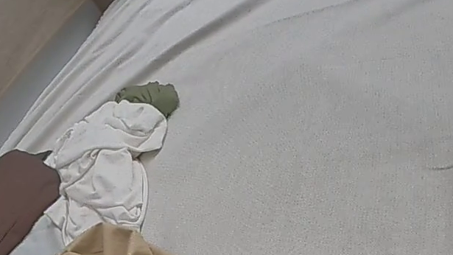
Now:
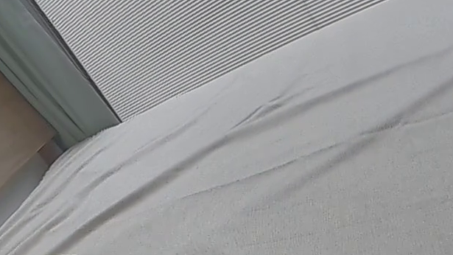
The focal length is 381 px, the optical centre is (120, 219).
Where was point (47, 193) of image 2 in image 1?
[107, 34]
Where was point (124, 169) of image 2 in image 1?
[196, 3]
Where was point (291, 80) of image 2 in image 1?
out of view
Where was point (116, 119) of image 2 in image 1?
out of view
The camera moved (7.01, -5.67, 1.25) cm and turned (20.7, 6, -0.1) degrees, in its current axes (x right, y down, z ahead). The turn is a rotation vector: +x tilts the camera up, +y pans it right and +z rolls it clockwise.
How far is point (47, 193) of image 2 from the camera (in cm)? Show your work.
Match in image 1: (107, 34)
Lens distortion: too large to triangulate
Depth ≈ 117.3 cm
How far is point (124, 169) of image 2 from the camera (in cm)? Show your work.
Match in image 1: (196, 3)
Lens distortion: too large to triangulate
Depth ≈ 88.8 cm
